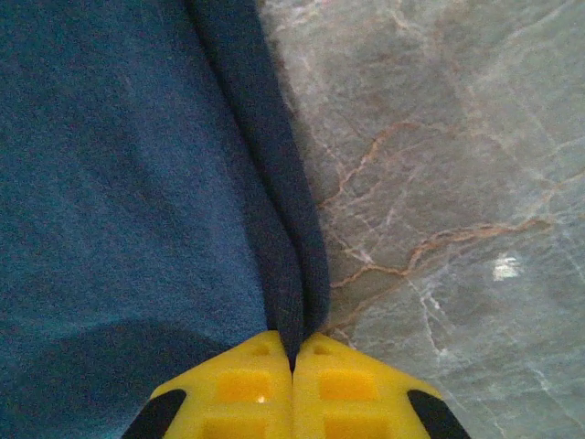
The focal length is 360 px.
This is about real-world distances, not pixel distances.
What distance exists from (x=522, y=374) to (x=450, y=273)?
0.102ft

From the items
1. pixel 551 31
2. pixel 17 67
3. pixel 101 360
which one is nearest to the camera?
pixel 551 31

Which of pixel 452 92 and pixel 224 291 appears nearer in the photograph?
pixel 452 92

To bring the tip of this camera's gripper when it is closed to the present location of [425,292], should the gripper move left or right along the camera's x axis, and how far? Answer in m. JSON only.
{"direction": "right", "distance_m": 0.030}

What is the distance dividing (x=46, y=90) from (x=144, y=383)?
87 mm

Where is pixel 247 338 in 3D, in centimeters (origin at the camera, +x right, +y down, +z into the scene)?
(-1.3, 3.3, 9.6)

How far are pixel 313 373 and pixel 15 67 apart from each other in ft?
0.32

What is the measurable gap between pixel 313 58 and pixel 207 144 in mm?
31

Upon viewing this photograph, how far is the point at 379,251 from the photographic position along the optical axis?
83 mm

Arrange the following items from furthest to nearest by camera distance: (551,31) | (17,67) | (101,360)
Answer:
1. (101,360)
2. (17,67)
3. (551,31)

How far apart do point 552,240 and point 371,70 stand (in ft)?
0.17

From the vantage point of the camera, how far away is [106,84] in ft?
0.27

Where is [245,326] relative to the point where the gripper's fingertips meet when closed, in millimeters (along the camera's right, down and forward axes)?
(-14, -6, 2)

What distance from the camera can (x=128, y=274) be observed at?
99 millimetres

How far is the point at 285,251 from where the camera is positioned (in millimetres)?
85

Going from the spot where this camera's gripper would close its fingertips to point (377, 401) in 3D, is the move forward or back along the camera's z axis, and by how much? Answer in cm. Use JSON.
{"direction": "back", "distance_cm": 3.3}

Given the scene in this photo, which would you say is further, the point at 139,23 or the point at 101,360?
the point at 101,360

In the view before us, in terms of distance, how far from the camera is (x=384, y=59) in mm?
70

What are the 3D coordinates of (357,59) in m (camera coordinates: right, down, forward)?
(0.012, -0.031, 0.071)

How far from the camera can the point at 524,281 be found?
7.7cm

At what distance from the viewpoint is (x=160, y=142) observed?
84 mm

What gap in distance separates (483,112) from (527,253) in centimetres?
3.1

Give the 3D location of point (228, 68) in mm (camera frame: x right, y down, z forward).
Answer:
(-15, -32, 77)

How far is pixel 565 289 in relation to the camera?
76 millimetres

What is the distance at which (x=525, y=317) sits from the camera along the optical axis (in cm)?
8.0

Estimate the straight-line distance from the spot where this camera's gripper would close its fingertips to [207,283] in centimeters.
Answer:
3.0
